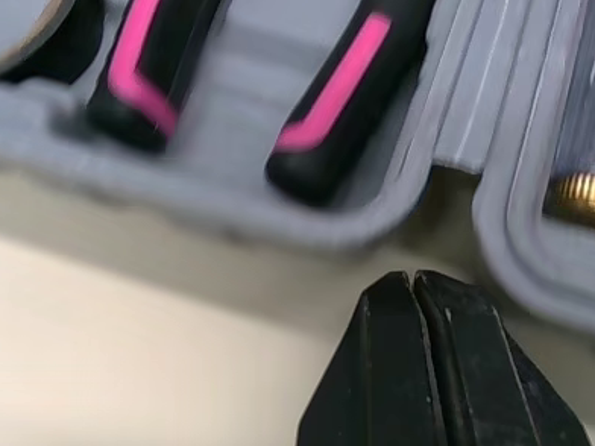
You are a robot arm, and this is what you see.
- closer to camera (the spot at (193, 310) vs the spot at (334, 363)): the spot at (334, 363)
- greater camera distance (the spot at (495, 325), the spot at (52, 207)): the spot at (52, 207)
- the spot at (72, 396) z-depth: 103 mm
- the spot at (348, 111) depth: 92 mm
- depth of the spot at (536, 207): 82 mm
